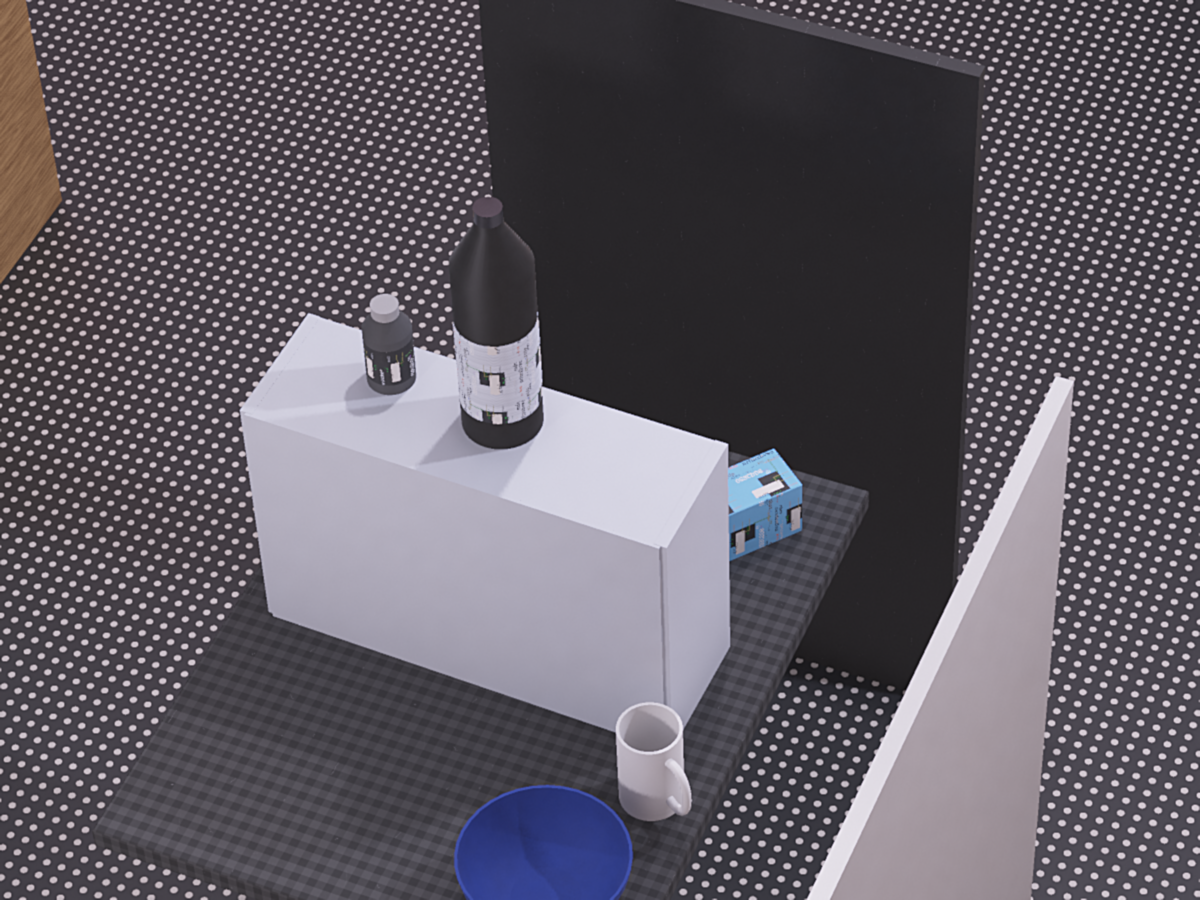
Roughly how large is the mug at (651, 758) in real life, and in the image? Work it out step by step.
Physical span ≈ 13.0 cm
Opposite edges: (648, 703), (656, 820)
Span in the image = sqrt((656 - 648)^2 + (820 - 703)^2) = 117 px
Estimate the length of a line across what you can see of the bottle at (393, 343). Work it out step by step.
Physical span ≈ 5.4 cm
Opposite edges: (363, 347), (413, 342)
Span in the image = sqrt((413 - 363)^2 + (347 - 342)^2) = 50 px
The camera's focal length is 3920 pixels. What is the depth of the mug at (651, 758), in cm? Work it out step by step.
Distance from the camera = focal length * physical span / span in the image = 3920 * 13.0 / 117 = 435.6 cm
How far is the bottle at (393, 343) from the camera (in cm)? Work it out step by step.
Distance from the camera = focal length * physical span / span in the image = 3920 * 5.4 / 50 = 423.4 cm
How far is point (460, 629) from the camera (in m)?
4.29
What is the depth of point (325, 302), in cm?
580.9
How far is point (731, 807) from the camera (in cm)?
514.5
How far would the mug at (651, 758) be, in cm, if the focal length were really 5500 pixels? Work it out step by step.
Distance from the camera = focal length * physical span / span in the image = 5500 * 13.0 / 117 = 611.1 cm
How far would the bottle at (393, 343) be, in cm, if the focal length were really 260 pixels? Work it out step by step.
Distance from the camera = focal length * physical span / span in the image = 260 * 5.4 / 50 = 28.1 cm
